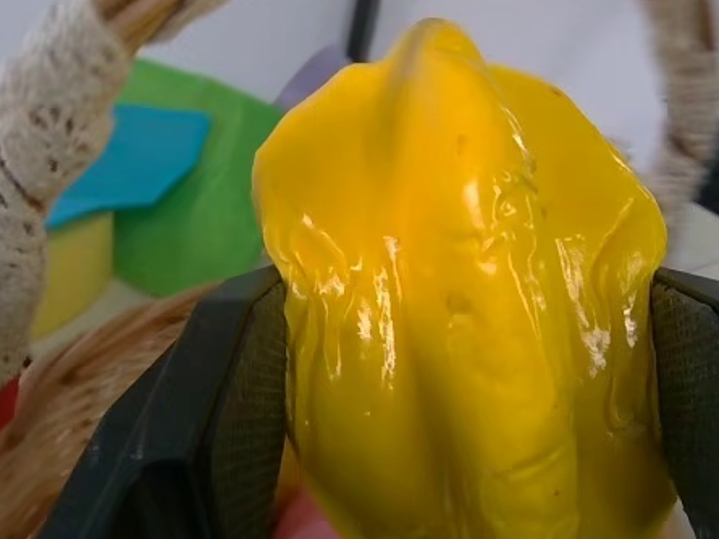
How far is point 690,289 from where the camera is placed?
3.15 inches

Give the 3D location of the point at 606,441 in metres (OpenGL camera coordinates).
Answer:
(0.032, -0.022, -0.081)

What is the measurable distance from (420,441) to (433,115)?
4.1 centimetres

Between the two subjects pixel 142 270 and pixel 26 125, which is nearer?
pixel 26 125

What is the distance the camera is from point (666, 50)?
0.148 metres

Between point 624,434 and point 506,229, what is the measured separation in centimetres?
3.3

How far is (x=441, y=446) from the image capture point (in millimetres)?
76

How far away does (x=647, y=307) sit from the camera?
87 mm

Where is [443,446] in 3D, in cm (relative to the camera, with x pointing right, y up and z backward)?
(1.0, -2.1, -7.5)

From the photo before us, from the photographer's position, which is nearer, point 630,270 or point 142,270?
point 630,270

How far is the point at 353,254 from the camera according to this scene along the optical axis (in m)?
0.087

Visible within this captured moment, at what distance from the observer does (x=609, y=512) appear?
81 millimetres

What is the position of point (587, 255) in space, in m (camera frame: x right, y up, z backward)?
(0.031, 0.002, -0.085)

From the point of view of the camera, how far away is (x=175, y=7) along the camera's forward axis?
8.6cm

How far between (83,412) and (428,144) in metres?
0.165

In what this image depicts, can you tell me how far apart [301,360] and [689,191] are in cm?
13.5

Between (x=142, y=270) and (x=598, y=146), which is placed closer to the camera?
(x=598, y=146)

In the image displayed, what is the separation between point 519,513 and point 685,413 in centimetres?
2.7

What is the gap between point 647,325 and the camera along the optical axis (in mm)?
87

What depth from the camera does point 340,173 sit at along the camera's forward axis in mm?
92
